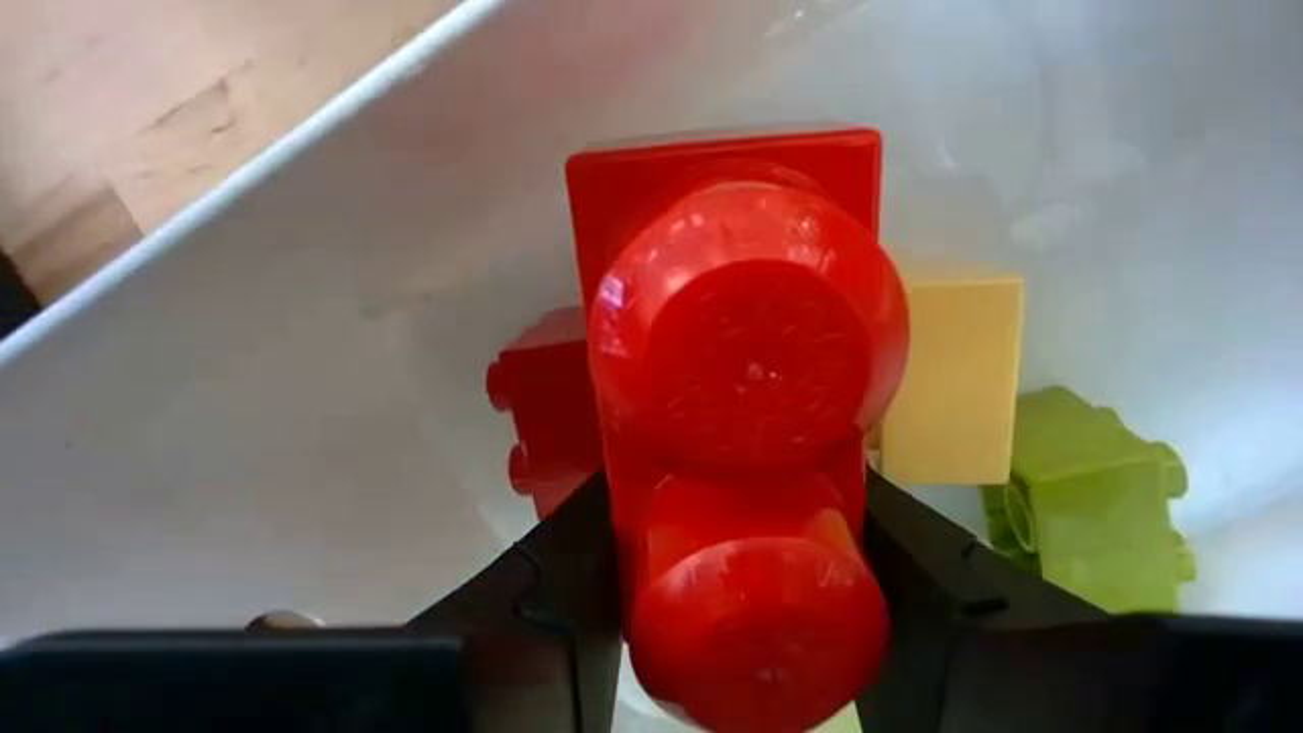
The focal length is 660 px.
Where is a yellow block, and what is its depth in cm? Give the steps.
Position in the image: (955, 381)
Opposite edges: (937, 484), (962, 277)
Apparent span = √((962 − 937)² + (484 − 277)²) = 209 px
True span ≈ 3.2 cm
Depth = focal length × true span / apparent span = 660 × 3.2 / 209 = 10.1 cm
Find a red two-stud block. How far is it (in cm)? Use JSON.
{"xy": [733, 349], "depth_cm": 6.1}
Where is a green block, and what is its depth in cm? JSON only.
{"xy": [1090, 508], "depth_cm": 10.3}
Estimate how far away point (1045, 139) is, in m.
0.116
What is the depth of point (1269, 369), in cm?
12.2
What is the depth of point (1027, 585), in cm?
6.5
